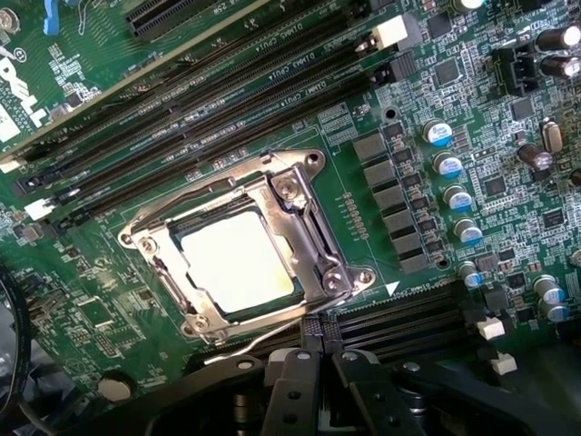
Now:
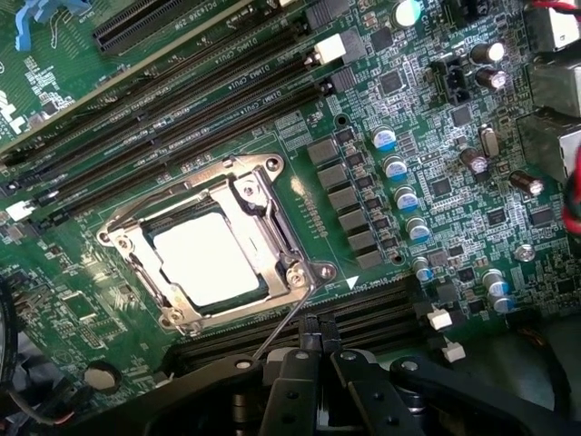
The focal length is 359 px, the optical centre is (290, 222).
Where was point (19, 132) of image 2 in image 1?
[39, 125]
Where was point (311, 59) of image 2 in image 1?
[365, 45]
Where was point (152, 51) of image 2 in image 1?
[187, 37]
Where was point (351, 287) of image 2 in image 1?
[391, 293]
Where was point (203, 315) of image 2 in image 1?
[231, 322]
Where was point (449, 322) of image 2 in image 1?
[502, 332]
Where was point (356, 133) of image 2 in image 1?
[405, 128]
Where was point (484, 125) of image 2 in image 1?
[546, 119]
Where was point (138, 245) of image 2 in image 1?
[163, 247]
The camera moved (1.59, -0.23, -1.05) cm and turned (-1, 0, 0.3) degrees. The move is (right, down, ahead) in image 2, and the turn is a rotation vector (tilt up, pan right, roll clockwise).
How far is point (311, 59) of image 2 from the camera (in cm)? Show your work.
In image 1: (365, 45)
Lens distortion: small
With the camera's turn undone = (365, 45) rotated by (1, 0, -0.3) degrees = (365, 37)
Parallax in x = 365 − 311 = 54 px
Pixels from centre = 365 − 290 = 75 px
Depth = (focal length × move right − pixels from centre × move ahead) ÷ parallax = (359 × 1.59 − 75 × (-1.05)) ÷ 54 = (570.81 − (-78.75)) ÷ 54 = 649.56 ÷ 54 = 12.0 cm
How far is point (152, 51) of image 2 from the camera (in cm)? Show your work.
In image 1: (187, 37)
Lens distortion: small
With the camera's turn undone = (187, 37) rotated by (1, 0, -0.3) degrees = (185, 30)
Parallax in x = 185 − 152 = 33 px
Pixels from centre = 185 − 290 = -105 px
Depth = (focal length × move right − pixels from centre × move ahead) ÷ parallax = (359 × 1.59 − (-105) × (-1.05)) ÷ 33 = (570.81 − 110.25) ÷ 33 = 460.56 ÷ 33 = 14.0 cm
